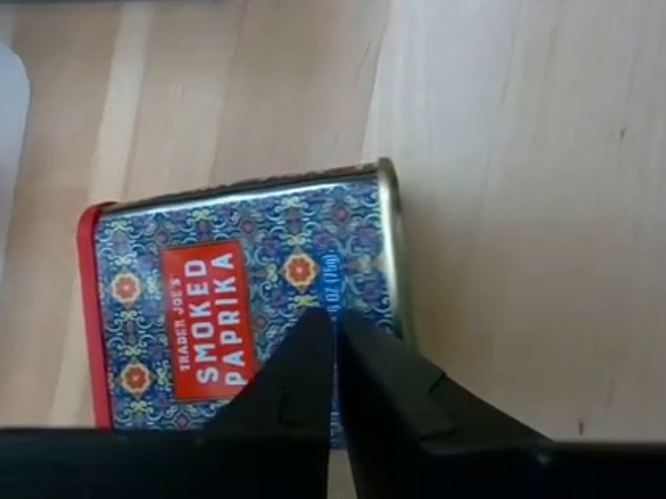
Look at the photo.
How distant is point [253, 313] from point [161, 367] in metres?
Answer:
0.028 m.
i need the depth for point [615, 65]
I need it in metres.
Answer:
0.147 m.
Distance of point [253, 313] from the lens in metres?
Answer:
0.117 m.
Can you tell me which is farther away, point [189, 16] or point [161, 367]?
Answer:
Point [189, 16].
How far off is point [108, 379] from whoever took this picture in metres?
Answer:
0.124 m.
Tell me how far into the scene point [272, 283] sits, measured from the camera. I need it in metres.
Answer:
0.116 m.
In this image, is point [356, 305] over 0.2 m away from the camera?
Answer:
No.
